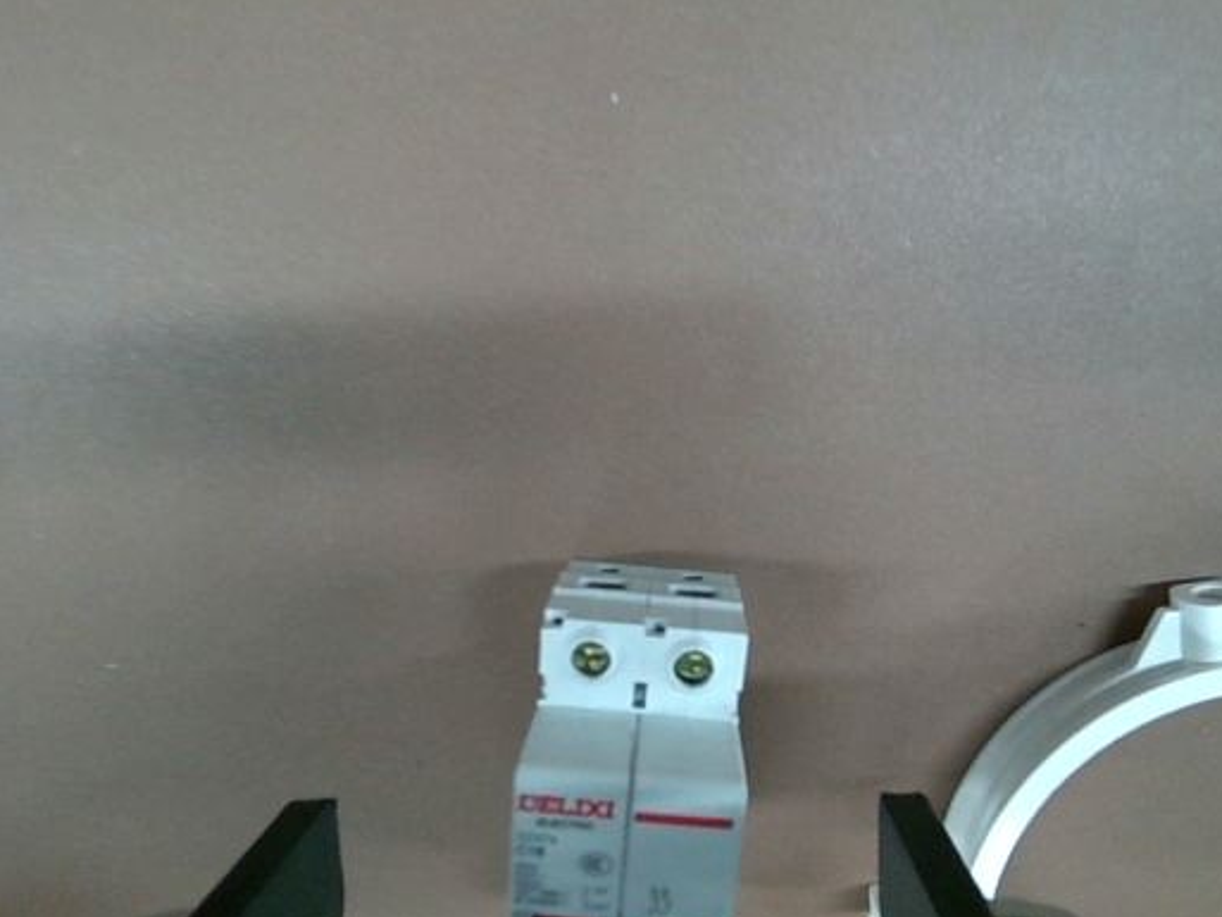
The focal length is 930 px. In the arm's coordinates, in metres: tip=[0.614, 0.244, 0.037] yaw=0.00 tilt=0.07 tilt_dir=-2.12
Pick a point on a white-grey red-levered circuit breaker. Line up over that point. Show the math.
White-grey red-levered circuit breaker: at (634, 820)
Where the gripper would land: (609, 813)
Offset right in the picture: about 0.006 m
Offset up in the picture: about 0.009 m
Picture right, in the arm's axes = (cos(yaw), sin(yaw)) = (cos(0.00), sin(0.00)) = (1.000, 0.000)
Picture up, in the arm's axes = (-sin(yaw), cos(yaw)) = (0.000, 1.000)
Move = offset right * picture right + offset up * picture up = 0.006 * (1.000, 0.000) + 0.009 * (0.000, 1.000) = (0.006, 0.009) m
Target = tip + move = (0.614, 0.244) + (0.006, 0.009) = (0.620, 0.253) m
Distance to move = sqrt(0.006^2 + 0.009^2) = 0.011 m
Lined up before moving (within 0.02 m)? 0.011 < 0.02, so yes
